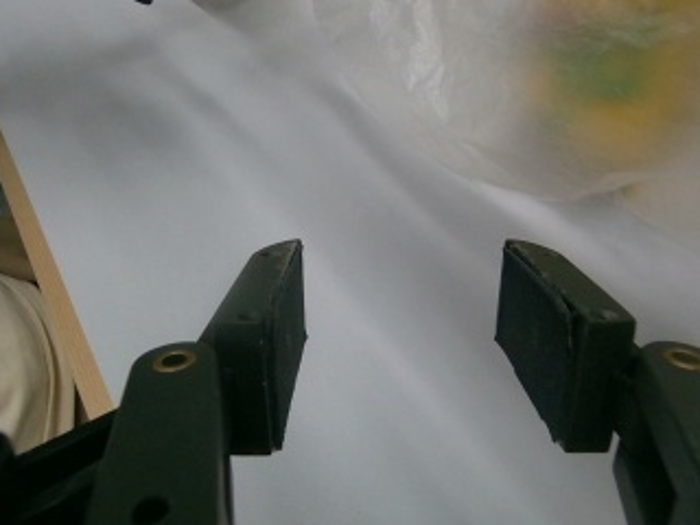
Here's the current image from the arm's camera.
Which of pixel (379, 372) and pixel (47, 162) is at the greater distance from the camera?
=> Pixel (47, 162) is further away.
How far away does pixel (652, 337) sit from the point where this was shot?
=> 16.9 cm from the camera.
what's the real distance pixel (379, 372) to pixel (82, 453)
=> Around 13.8 cm.
